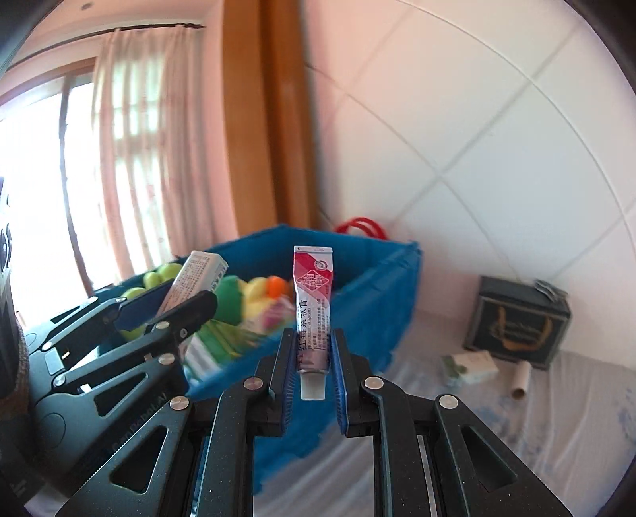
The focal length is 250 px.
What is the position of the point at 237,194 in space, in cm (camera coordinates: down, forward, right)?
(-31.3, 93.9, -31.3)

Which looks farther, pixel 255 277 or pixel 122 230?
pixel 122 230

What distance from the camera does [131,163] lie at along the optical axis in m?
0.965

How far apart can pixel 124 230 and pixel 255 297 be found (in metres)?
1.174

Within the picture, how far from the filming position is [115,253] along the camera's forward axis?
38.56 inches

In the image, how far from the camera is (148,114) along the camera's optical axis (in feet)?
3.075

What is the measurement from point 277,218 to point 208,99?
3.542ft

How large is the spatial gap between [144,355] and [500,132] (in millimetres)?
713

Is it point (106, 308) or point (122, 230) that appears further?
point (122, 230)

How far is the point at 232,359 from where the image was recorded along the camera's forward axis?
0.616 ft

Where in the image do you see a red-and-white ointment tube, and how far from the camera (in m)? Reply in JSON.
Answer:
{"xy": [313, 306], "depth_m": 0.127}

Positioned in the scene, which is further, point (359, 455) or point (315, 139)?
point (315, 139)

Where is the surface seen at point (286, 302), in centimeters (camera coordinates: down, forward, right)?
(4.4, 33.3, -3.7)

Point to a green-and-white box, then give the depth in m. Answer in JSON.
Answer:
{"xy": [471, 366], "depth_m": 0.434}

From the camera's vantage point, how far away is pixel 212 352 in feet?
0.646

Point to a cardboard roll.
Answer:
(522, 380)

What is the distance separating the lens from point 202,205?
1398 millimetres

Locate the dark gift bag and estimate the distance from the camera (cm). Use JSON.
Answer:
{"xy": [519, 322], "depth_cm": 40.6}

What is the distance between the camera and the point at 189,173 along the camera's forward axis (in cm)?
128.0

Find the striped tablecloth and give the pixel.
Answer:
(557, 418)

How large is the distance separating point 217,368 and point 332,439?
305 millimetres

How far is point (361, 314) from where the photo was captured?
284mm
